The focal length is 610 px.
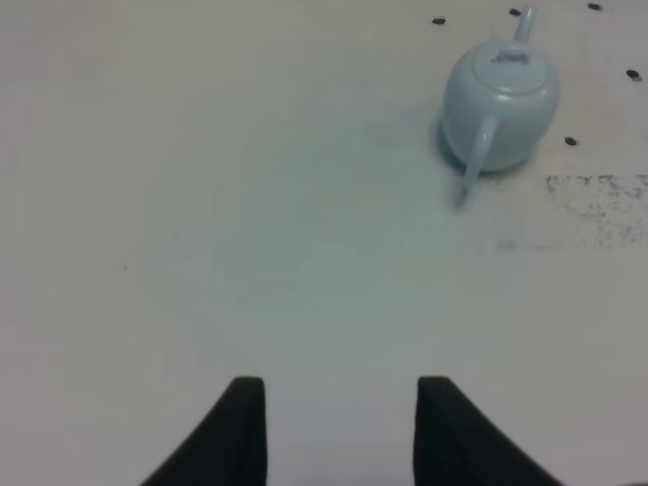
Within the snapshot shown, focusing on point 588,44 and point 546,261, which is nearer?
point 546,261

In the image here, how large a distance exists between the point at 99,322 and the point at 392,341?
0.559 feet

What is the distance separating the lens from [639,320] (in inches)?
14.72

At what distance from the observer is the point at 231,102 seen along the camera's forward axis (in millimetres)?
460

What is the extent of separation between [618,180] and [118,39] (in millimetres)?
394

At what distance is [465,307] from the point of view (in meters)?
0.373

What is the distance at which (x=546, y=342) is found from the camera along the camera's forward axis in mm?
363

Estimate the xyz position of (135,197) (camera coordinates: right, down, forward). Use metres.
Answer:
(-0.125, -0.028, 0.410)

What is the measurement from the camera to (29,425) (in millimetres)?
327

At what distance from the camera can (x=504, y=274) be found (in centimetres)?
38.6

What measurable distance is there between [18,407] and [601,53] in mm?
486

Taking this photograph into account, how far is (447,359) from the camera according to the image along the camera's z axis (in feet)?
1.158

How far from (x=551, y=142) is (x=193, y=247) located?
10.43 inches

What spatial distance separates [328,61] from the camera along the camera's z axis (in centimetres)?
48.8

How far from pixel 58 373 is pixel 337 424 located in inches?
6.16

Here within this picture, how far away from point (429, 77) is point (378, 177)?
0.111 m

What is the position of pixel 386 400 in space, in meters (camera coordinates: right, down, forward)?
(0.034, 0.088, 0.339)

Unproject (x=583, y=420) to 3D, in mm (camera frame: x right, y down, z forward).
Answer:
(140, 97, 336)

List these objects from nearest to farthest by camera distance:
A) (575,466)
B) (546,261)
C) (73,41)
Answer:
(575,466) → (546,261) → (73,41)

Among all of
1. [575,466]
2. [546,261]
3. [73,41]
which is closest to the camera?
[575,466]

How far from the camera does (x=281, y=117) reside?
452 mm

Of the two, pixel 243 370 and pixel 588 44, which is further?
pixel 588 44

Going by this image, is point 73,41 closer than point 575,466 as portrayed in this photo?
No
